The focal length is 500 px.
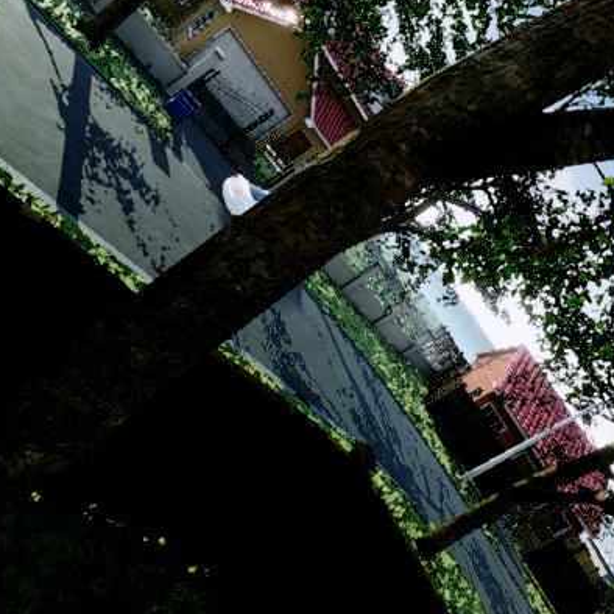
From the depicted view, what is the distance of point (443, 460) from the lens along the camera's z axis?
25223 mm

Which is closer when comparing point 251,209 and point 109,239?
point 251,209

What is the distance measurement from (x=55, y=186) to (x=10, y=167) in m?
0.86

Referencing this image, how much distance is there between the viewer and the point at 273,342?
45.3 feet

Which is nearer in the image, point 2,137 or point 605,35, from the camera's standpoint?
point 605,35

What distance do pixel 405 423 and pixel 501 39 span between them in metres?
21.7

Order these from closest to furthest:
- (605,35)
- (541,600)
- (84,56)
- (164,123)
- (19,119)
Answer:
(605,35) < (19,119) < (84,56) < (164,123) < (541,600)

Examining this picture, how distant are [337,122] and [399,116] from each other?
29446 mm

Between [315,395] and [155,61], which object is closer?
[315,395]

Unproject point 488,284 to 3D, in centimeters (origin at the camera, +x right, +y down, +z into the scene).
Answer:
(903, -126, 2438)

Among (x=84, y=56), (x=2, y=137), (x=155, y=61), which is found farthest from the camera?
(x=155, y=61)

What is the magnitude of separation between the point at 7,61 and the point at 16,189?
3.61m

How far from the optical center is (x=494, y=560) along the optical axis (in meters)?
23.0

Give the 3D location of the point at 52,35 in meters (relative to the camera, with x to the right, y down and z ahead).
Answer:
(-6.34, -6.82, 11.90)

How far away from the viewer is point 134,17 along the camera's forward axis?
15.9 meters

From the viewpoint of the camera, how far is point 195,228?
13279 mm

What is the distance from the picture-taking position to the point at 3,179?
7585mm

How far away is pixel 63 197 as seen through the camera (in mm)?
8718

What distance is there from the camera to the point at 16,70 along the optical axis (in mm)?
9488

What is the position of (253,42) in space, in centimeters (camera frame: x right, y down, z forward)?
(-241, -1189, 2102)

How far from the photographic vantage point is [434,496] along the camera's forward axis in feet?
65.2

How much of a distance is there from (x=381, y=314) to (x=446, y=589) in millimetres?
15667

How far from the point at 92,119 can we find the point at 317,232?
36.1ft
